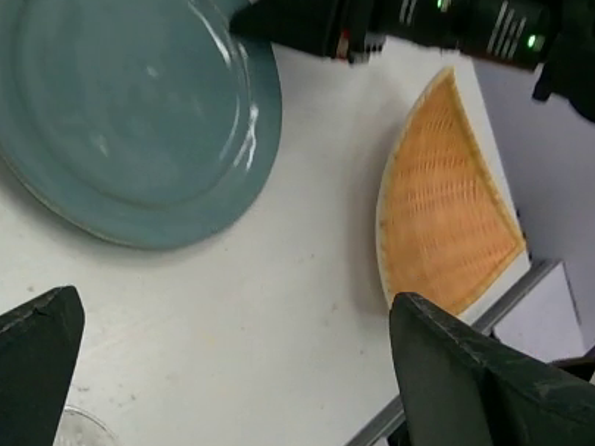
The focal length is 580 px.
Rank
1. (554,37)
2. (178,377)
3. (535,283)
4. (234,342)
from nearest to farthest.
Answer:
(554,37) < (178,377) < (234,342) < (535,283)

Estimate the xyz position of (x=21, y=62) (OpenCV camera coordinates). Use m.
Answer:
(-0.161, -0.094, 0.326)

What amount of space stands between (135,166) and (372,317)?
9.93 inches

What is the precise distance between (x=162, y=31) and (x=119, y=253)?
0.154m

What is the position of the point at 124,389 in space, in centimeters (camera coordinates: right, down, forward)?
(-10.7, 10.3, 34.7)

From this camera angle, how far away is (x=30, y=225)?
320 millimetres

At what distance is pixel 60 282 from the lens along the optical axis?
32.8 centimetres

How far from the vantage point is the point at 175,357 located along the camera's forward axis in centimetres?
37.4

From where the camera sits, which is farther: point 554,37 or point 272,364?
point 272,364

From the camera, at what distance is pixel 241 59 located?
0.425 metres

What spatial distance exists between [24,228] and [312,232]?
227mm

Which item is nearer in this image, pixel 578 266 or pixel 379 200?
pixel 379 200

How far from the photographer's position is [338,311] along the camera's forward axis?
48.4 cm

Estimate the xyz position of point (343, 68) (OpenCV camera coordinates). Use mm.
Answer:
(40, -137, 520)

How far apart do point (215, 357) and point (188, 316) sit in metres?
0.036

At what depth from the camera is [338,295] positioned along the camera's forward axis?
1.589 feet

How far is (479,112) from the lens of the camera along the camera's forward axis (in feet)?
2.223

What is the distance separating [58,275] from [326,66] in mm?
294

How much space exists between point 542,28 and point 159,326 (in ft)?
0.940

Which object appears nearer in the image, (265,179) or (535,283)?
(265,179)

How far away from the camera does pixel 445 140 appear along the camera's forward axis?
1.871ft

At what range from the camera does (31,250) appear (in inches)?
12.53

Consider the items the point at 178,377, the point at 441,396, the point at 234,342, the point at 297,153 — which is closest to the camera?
the point at 441,396
